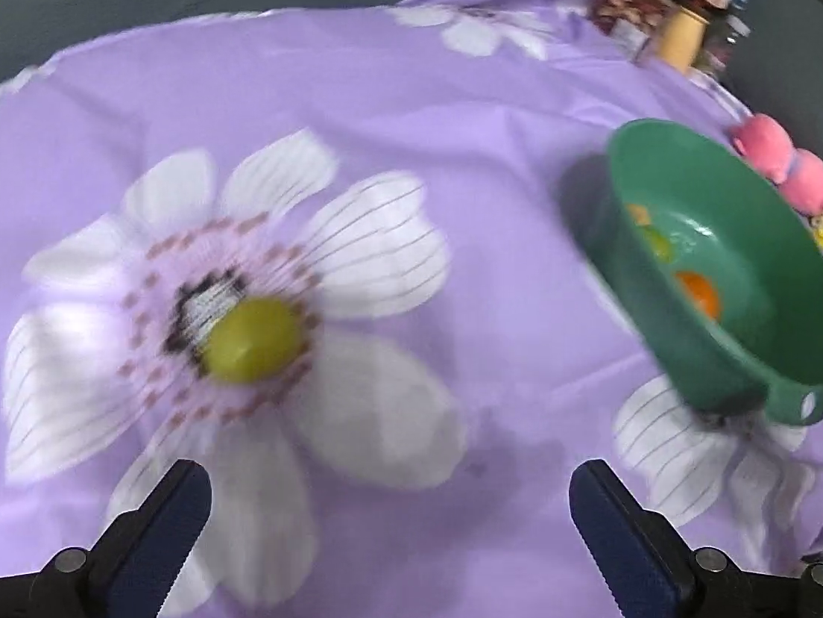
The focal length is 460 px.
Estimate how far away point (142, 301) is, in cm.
18.9
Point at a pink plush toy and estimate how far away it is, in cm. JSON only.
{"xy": [766, 146], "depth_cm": 41.7}
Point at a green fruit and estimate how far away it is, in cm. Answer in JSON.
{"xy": [256, 338], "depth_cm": 18.3}
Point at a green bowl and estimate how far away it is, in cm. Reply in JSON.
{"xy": [770, 348], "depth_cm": 25.0}
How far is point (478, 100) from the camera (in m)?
0.326
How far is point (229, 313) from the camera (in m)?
0.187
